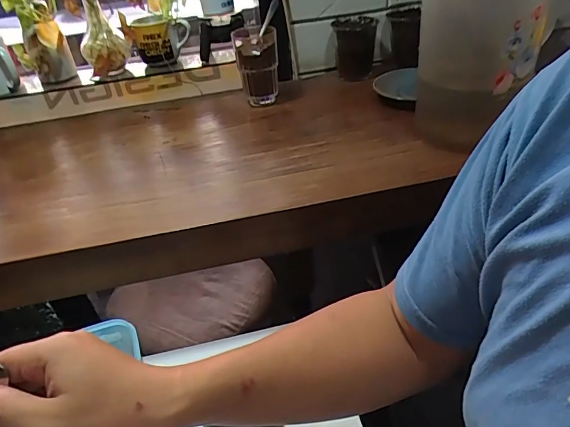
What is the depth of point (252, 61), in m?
0.722
